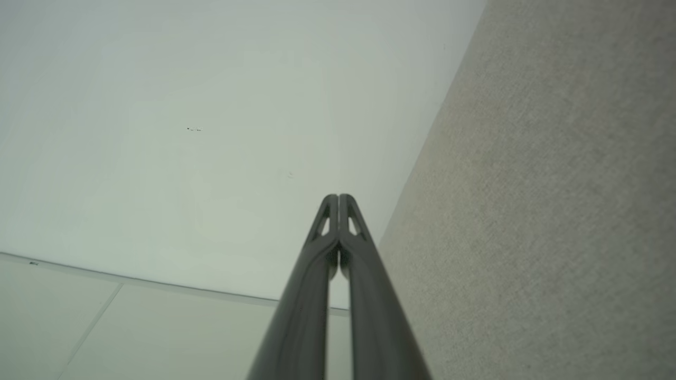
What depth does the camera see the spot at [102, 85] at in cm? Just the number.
55.8
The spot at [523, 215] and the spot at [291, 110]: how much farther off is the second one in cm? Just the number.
42.1
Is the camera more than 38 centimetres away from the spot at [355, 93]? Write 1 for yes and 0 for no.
1
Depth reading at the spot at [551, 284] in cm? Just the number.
14.6
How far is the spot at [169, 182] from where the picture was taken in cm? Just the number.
67.2
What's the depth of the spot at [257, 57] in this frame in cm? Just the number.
54.0
